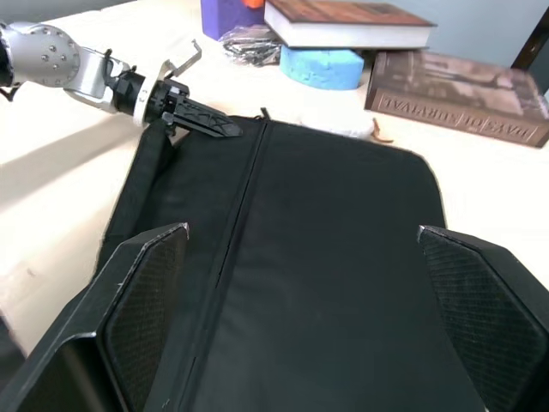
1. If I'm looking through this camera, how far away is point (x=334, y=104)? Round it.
52 centimeters
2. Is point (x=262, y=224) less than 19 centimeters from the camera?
nope
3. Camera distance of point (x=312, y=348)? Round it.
25 centimeters
